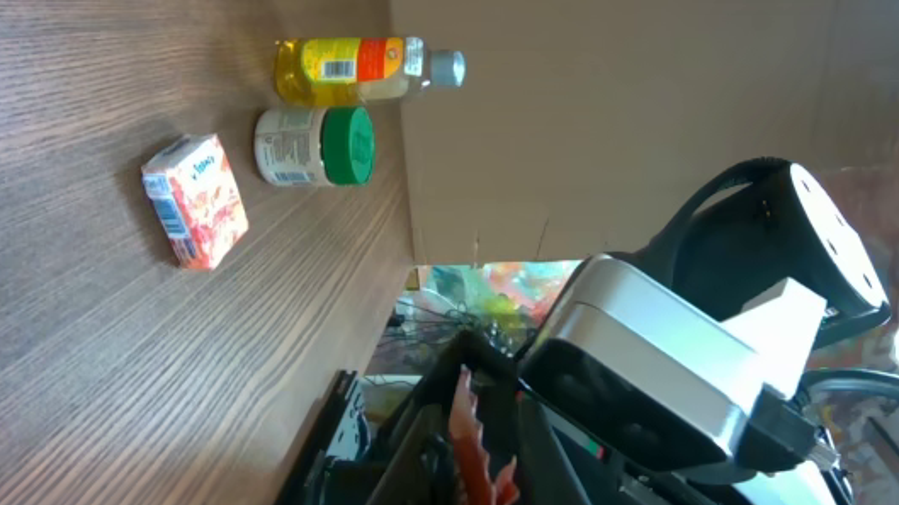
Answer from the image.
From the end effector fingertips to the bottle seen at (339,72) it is 43.8 centimeters.
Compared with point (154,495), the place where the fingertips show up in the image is higher.
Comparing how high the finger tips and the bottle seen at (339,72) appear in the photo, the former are lower.
